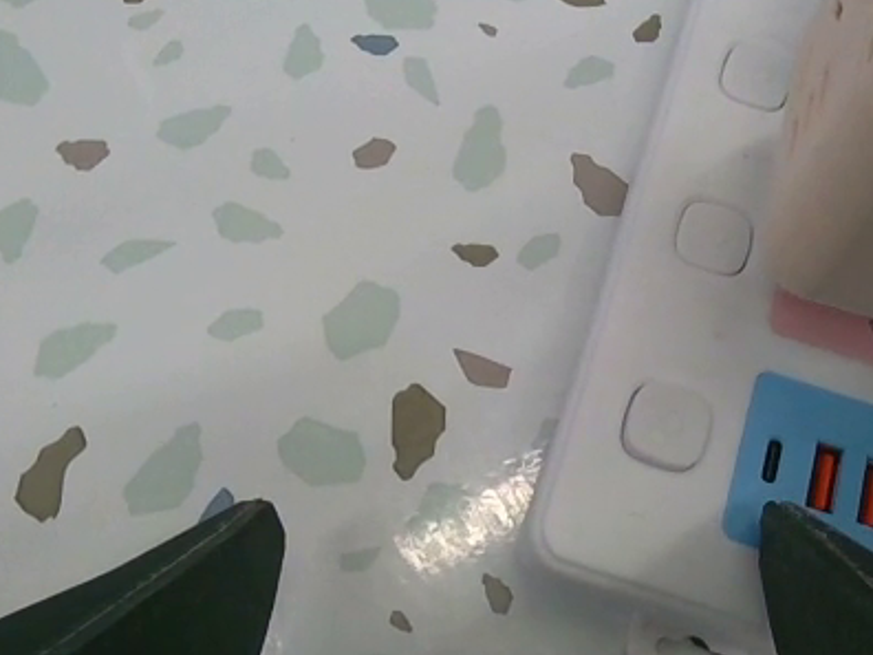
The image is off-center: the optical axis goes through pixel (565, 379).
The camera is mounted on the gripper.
I'm trying to figure out where the white power strip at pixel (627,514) is compared to the tips of the gripper fingers. Can you give me x, y, z in cm? The axes follow the camera: x right, y down, z forward. (1.9, -0.1, 0.4)
What is the camera-relative position of the plug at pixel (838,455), in cm, with the axes x right, y down, z forward? (5.2, 1.4, 16.2)
